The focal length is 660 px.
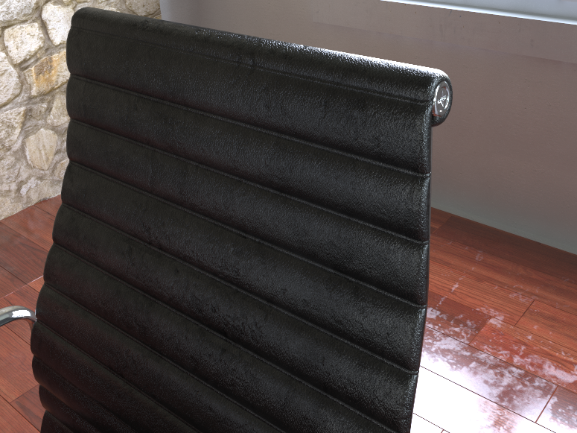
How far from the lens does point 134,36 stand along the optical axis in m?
0.62

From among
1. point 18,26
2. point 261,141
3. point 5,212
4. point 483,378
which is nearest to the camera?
point 261,141

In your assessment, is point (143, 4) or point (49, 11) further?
point (143, 4)

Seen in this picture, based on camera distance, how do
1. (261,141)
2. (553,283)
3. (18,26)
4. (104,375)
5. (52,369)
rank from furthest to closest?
(18,26), (553,283), (52,369), (104,375), (261,141)

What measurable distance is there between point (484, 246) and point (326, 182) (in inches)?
68.2

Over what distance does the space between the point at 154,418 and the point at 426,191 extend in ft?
1.27

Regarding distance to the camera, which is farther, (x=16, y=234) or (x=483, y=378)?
(x=16, y=234)

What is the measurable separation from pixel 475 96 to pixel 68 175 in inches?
66.4

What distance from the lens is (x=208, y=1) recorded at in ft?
8.95

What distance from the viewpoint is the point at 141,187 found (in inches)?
26.4

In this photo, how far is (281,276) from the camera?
1.90ft

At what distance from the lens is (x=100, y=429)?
30.4 inches

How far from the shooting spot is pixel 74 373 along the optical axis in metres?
0.76

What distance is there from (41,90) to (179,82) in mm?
1903

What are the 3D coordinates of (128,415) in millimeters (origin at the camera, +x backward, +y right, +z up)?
(-714, -170, -210)

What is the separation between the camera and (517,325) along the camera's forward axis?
181 centimetres

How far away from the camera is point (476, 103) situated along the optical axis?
2.16 meters

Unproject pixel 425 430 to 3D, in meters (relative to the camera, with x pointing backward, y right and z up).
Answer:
(-1.51, 0.30, -0.47)

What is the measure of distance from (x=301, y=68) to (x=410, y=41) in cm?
182

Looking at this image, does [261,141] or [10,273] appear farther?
[10,273]

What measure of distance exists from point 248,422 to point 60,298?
0.29 m

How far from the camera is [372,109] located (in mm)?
476

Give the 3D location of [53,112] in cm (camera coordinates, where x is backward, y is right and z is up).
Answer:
(-235, -86, 38)
